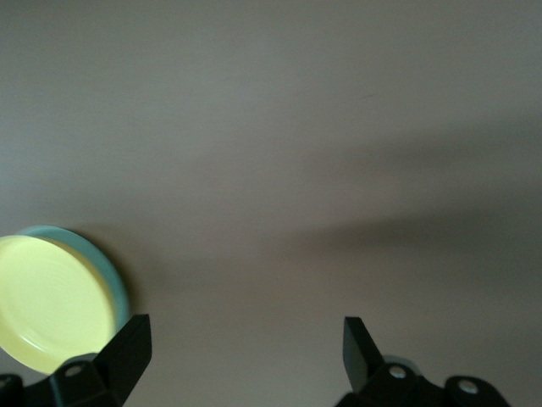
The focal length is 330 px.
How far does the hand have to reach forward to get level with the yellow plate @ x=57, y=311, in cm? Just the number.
22.5
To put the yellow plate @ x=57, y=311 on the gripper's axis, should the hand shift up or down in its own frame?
down
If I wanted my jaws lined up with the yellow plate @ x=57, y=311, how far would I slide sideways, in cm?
left: 25.1
